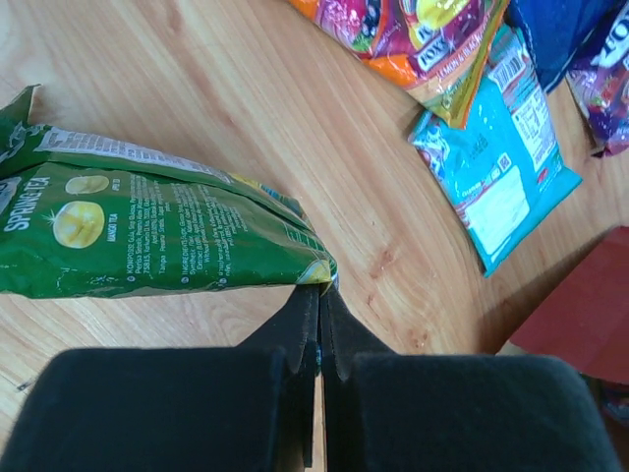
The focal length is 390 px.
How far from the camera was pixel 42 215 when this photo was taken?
0.102 metres

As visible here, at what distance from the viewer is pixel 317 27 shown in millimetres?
238

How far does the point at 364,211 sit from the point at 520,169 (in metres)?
0.142

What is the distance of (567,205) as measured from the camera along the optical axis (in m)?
0.411

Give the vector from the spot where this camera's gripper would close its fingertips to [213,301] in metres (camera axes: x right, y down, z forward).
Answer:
(-0.066, 0.020, 0.091)

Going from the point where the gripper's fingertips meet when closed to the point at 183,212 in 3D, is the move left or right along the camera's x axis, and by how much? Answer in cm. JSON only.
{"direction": "left", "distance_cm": 4.4}

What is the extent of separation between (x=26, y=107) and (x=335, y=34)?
0.168 metres

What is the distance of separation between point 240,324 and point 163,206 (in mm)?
145

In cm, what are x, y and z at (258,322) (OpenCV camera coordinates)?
(-4.1, 5.5, 25.9)

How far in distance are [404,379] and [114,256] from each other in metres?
0.093

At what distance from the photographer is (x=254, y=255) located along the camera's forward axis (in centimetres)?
12.1

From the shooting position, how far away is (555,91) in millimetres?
364

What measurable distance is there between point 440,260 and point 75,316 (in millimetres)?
269

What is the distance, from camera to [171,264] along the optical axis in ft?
0.351

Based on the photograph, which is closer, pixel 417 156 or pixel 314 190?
pixel 314 190

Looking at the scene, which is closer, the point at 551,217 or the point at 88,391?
the point at 88,391

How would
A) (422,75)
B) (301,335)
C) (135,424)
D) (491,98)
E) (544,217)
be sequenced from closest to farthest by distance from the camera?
(135,424)
(301,335)
(422,75)
(491,98)
(544,217)

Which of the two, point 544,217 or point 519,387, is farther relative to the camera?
point 544,217

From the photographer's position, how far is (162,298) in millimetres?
225

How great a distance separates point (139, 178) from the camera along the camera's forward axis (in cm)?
13.6

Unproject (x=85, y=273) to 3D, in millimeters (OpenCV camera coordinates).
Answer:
(-60, 9, 96)

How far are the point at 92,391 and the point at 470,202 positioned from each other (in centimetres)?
30.9

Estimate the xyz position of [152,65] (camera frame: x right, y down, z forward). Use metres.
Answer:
(-0.088, -0.091, 0.199)

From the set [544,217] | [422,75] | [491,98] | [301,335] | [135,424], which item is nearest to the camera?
[135,424]

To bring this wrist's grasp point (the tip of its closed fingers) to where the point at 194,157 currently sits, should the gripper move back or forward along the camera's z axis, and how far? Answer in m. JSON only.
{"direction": "forward", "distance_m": 0.069}

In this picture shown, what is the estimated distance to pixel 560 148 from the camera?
38.5 centimetres

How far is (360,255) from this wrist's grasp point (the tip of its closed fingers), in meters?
0.143
